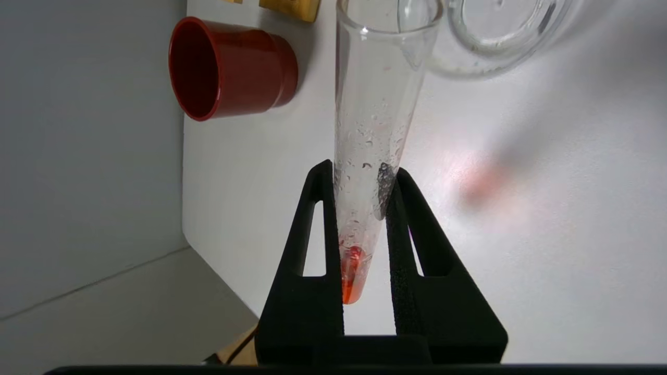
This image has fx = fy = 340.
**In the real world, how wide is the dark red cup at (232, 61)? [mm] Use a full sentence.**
A grasp on the dark red cup at (232, 61) requires a jaw opening of about 76 mm.

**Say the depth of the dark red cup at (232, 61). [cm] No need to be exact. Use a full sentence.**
The range from the camera to the dark red cup at (232, 61) is 26 cm.

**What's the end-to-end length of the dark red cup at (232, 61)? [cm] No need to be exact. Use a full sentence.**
Measured end to end, the dark red cup at (232, 61) is approximately 11 cm.

